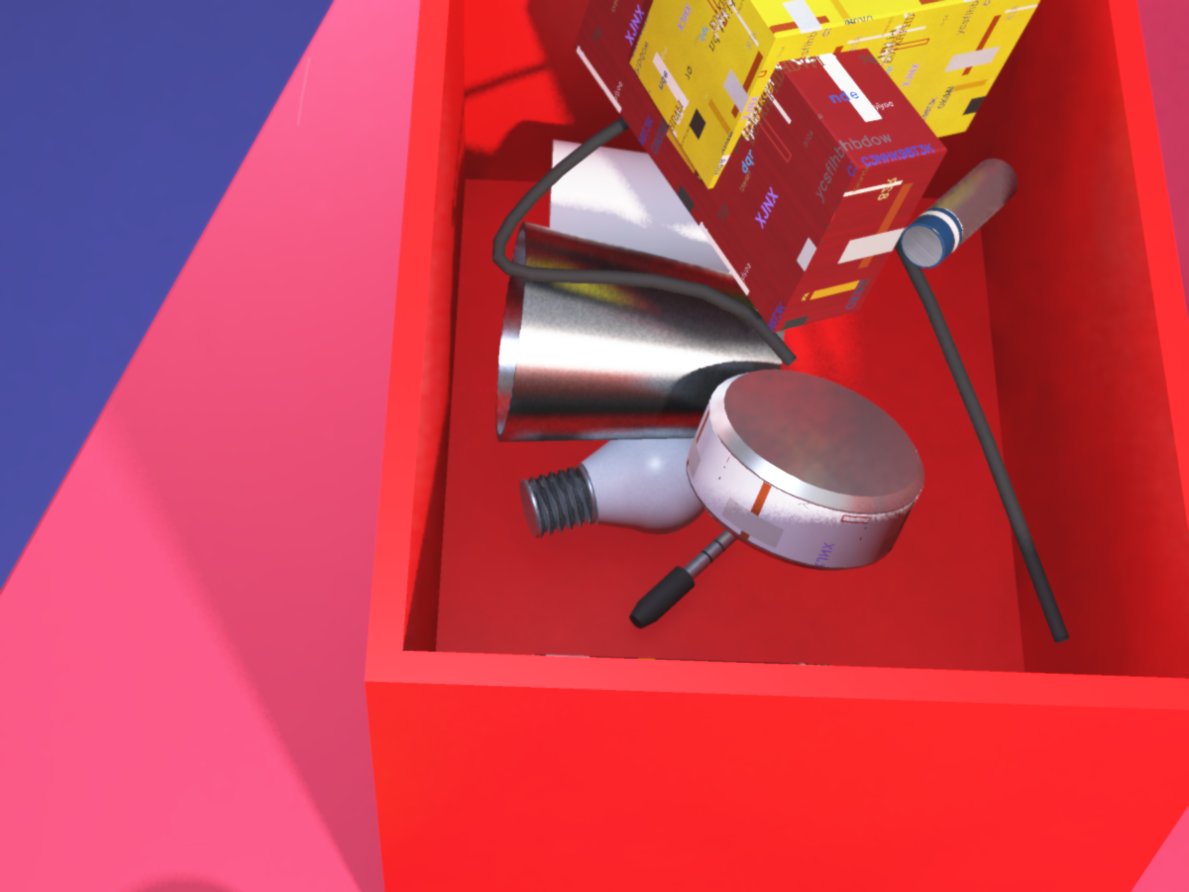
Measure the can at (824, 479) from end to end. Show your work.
Physical span: about 8.3 cm
Edges: (702, 419), (905, 520)
Apparent span = sqrt((905 - 702)^2 + (520 - 419)^2) = 227 px
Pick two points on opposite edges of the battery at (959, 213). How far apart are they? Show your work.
Physical span: about 1.8 cm
Edges: (943, 195), (974, 230)
Apparent span = sqrt((974 - 943)^2 + (230 - 195)^2) = 47 px
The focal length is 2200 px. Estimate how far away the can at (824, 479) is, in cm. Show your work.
Distance from the camera = focal length * physical span / apparent span = 2200 * 8.3 / 227 = 80.4 cm
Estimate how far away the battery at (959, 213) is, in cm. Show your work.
Distance from the camera = focal length * physical span / apparent span = 2200 * 1.8 / 47 = 84.3 cm
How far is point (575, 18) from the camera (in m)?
0.934
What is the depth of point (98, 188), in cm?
196.4
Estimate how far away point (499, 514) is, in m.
0.926
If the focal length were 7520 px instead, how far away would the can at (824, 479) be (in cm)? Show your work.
Distance from the camera = focal length * physical span / apparent span = 7520 * 8.3 / 227 = 275.0 cm
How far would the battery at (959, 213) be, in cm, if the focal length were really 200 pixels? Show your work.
Distance from the camera = focal length * physical span / apparent span = 200 * 1.8 / 47 = 7.7 cm
